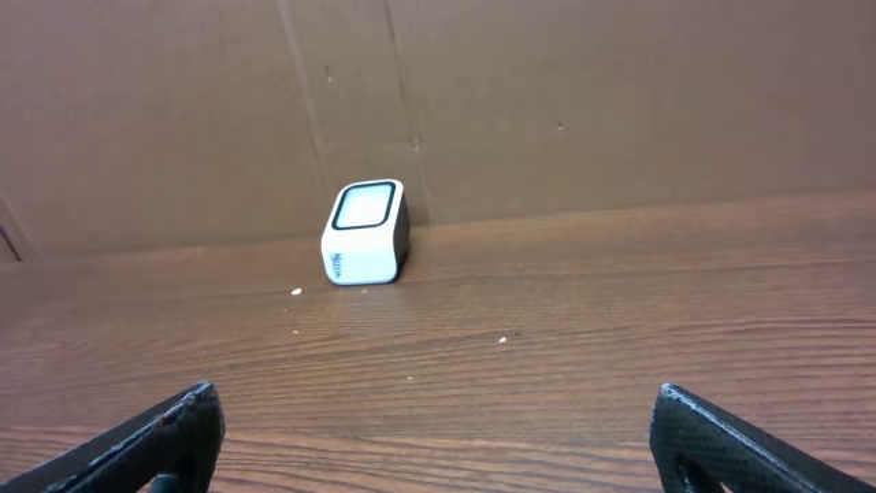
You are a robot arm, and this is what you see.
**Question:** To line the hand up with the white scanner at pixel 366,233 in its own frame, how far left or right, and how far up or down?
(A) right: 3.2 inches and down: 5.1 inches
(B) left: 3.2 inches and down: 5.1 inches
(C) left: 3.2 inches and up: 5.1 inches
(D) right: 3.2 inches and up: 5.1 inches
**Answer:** B

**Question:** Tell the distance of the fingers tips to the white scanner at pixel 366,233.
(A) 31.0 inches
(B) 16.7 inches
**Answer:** B

